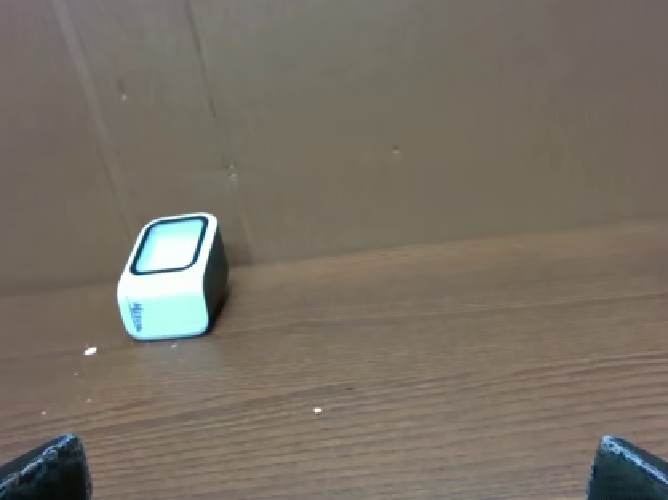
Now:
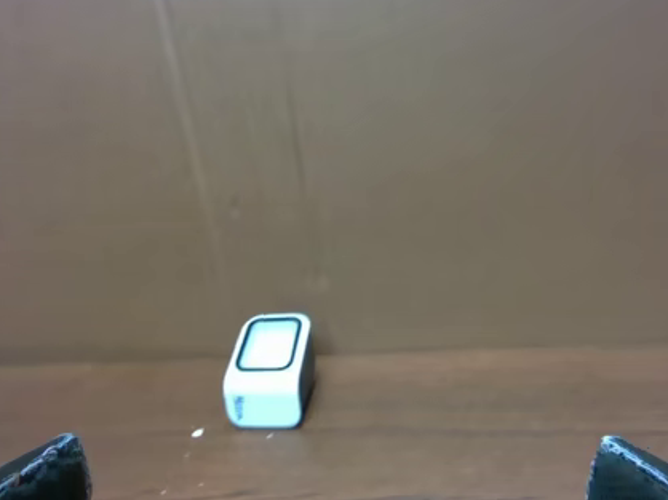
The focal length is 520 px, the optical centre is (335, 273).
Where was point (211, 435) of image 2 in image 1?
[106, 351]
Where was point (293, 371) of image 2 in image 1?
[196, 269]
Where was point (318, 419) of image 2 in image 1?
[230, 324]
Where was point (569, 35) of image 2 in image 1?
out of view
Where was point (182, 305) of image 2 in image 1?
[75, 220]
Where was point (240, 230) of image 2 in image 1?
[132, 122]
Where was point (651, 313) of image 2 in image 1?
[589, 191]
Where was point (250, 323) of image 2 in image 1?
[147, 227]
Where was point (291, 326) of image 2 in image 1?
[196, 225]
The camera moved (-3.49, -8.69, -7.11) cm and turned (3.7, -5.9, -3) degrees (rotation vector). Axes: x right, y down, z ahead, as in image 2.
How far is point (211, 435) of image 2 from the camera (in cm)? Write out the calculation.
In image 1: (106, 351)
Lens distortion: small
With the camera's turn undone = (106, 351) rotated by (-3.7, 5.9, 3) degrees = (161, 372)
Disparity in y = 372 − 435 = -63 px
Pixels from centre = 372 − 273 = 99 px
Depth = (focal length × move down − pixels from centre × move ahead) / disparity = (520 × (-8.69) − 99 × (-7.11)) / (-63) = (-4518.8 − (-703.89)) / (-63) = -3814.91 / (-63) = 60.6 cm
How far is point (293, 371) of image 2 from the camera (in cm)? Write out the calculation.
In image 1: (196, 269)
Lens distortion: small
With the camera's turn undone = (196, 269) rotated by (-3.7, 5.9, 3) degrees = (251, 297)
Disparity in y = 297 − 371 = -74 px
Pixels from centre = 297 − 273 = 24 px
Depth = (focal length × move down − pixels from centre × move ahead) / disparity = (520 × (-8.69) − 24 × (-7.11)) / (-74) = (-4518.8 − (-170.64)) / (-74) = -4348.16 / (-74) = 58.8 cm
